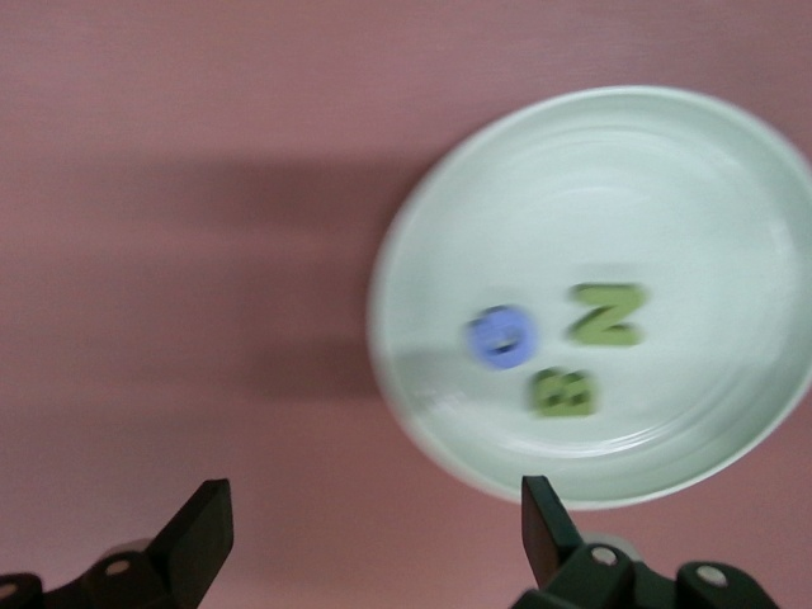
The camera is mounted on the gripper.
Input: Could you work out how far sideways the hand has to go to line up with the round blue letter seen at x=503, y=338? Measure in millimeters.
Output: right: 57
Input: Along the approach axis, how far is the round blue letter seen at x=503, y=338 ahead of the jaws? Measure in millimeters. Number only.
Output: 77
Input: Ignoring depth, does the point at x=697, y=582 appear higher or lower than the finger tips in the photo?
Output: lower
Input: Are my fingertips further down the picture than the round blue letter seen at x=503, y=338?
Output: yes
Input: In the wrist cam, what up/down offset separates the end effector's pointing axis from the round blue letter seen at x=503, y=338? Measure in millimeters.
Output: up: 36
